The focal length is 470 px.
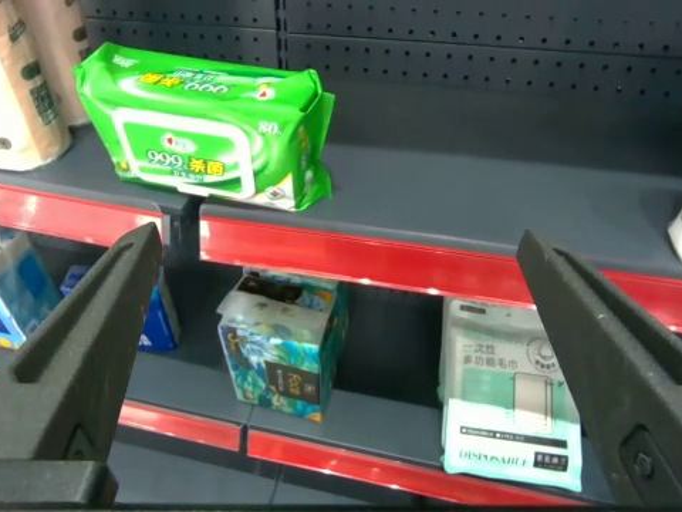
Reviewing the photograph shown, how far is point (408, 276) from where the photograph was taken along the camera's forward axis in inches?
15.07

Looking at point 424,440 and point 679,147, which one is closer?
point 679,147

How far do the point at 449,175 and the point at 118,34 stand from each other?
0.494 m

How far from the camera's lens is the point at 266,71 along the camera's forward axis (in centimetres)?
36.7

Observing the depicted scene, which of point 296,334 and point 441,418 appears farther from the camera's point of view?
point 441,418

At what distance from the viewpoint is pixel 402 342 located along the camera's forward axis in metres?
0.802

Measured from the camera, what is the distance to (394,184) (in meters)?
0.436

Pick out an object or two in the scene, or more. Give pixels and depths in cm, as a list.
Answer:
- green wipes pack [202,121]: 34.1 cm

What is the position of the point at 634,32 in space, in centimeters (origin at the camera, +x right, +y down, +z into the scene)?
(31.4, -24.1, 53.5)

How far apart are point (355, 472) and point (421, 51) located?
553mm

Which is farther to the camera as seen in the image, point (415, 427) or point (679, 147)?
point (415, 427)

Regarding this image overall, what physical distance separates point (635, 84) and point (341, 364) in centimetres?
53.3

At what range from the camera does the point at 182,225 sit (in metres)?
0.407

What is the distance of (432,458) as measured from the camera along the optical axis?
2.138 ft

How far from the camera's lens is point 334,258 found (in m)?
0.387

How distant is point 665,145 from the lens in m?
0.503

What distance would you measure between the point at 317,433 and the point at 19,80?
0.548 metres

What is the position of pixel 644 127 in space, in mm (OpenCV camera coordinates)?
(323, -138, 531)
